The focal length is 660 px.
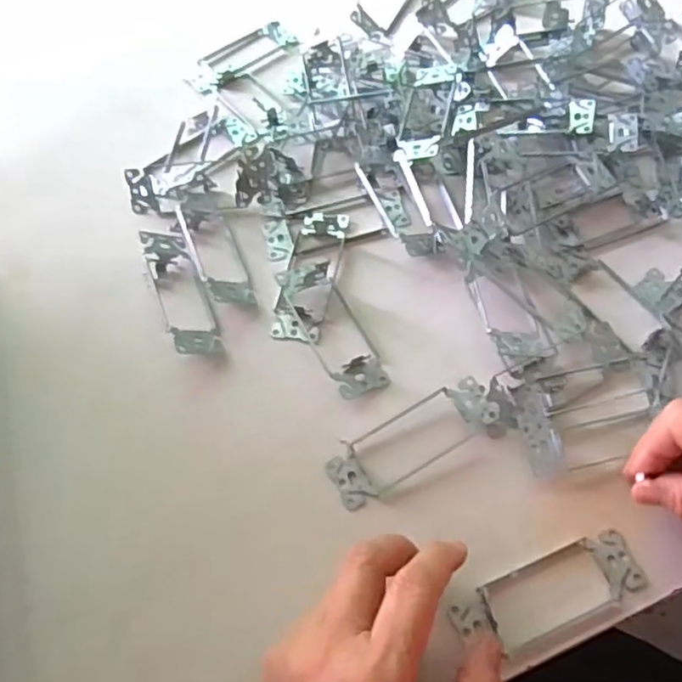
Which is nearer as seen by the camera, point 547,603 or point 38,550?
point 547,603

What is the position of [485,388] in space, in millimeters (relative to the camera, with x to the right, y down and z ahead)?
(92, 29, 405)

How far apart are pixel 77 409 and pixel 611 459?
33.9cm

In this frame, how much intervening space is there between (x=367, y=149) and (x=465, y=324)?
0.530ft

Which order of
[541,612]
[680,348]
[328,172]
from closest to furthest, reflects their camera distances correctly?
[541,612], [680,348], [328,172]

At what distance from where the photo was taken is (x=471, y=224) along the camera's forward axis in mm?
436

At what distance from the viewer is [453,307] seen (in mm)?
441

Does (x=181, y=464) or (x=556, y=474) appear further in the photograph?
(x=181, y=464)

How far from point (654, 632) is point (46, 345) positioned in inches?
37.51

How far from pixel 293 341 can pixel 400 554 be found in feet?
0.568

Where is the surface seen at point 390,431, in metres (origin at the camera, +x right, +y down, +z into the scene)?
(0.033, 0.056, 0.411)

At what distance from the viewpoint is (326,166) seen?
516 millimetres

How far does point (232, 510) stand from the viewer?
0.405 meters

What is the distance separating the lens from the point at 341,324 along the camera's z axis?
45.1cm

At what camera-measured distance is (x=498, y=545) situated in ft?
1.212

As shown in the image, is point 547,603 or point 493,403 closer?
point 547,603

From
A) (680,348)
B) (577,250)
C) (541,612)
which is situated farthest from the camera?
(577,250)

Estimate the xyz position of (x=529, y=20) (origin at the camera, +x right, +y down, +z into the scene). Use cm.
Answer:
(17.3, -29.3, 57.2)

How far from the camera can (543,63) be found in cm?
50.5

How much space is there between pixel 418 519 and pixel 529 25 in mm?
452

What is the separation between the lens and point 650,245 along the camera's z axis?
1.471ft

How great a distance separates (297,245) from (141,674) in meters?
0.282

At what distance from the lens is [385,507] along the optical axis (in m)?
0.392
